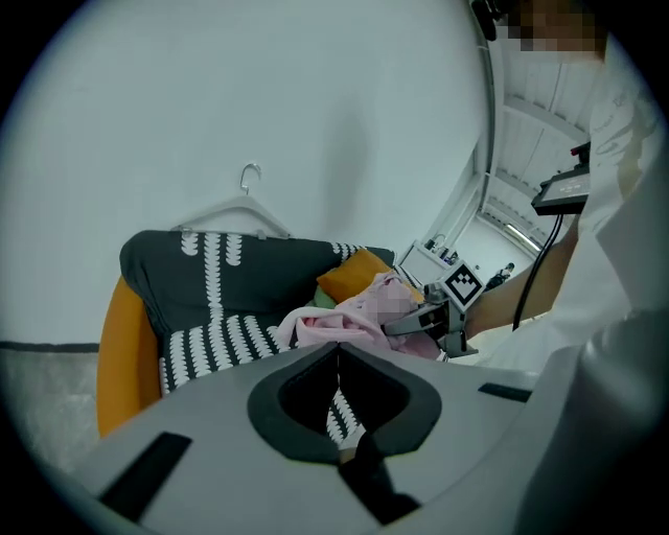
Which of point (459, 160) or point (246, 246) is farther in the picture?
point (459, 160)

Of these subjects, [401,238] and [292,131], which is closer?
[292,131]

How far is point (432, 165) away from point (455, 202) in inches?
77.47

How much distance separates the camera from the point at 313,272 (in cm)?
67.8

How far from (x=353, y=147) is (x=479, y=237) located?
464.5 centimetres

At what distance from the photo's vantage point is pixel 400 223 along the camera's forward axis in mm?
1083

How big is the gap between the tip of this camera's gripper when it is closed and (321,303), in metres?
0.554

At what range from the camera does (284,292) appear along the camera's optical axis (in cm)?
62.0

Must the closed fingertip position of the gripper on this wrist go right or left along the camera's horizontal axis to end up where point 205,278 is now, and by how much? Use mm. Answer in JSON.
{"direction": "left", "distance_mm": 393}

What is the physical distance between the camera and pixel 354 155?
534 millimetres

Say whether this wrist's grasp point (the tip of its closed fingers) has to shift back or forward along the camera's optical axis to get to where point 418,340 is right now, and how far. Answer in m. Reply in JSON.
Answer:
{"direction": "forward", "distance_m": 0.136}

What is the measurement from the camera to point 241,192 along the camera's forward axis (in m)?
0.393

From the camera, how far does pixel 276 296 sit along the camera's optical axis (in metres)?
0.601

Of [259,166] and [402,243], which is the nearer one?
[259,166]

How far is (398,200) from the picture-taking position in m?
0.891

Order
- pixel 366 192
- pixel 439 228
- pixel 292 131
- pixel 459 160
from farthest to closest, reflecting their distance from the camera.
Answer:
pixel 439 228 → pixel 459 160 → pixel 366 192 → pixel 292 131

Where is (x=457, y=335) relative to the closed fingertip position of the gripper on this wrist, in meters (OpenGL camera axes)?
(0.199, -0.062, -0.106)

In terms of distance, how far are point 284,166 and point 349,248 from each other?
0.497 meters

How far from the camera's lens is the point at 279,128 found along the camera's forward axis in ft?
1.115

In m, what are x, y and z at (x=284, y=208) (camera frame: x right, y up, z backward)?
(-0.175, 0.207, -0.512)

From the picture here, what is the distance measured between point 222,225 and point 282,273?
27.0cm

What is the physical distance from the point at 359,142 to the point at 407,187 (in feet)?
1.651

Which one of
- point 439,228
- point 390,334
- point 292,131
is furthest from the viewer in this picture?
point 439,228

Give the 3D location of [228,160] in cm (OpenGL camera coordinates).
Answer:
(-27.9, 28.1, -31.6)

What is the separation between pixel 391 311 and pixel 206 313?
567 millimetres

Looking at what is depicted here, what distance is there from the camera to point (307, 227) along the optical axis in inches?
24.51

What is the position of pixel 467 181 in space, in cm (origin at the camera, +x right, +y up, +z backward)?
(226.5, 149.2, -202.7)
